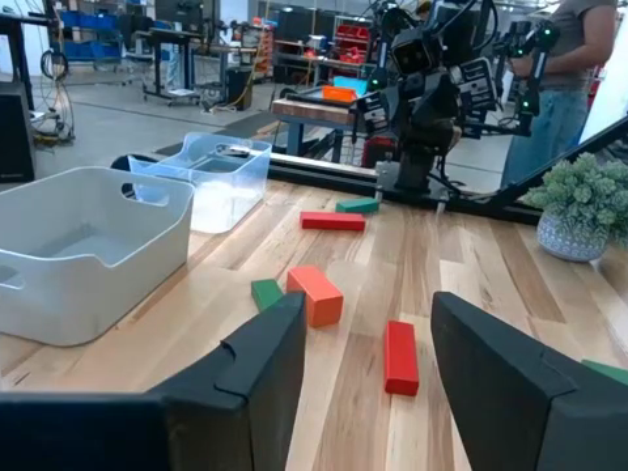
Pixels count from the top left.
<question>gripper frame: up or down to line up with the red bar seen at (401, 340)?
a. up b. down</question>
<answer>b. down</answer>
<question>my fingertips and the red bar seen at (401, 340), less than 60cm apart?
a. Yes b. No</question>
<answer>a. Yes</answer>
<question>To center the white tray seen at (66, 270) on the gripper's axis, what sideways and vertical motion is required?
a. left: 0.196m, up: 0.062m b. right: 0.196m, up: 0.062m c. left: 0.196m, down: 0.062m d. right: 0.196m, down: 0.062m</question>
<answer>c. left: 0.196m, down: 0.062m</answer>
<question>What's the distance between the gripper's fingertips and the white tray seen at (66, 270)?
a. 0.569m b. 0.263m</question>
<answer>b. 0.263m</answer>
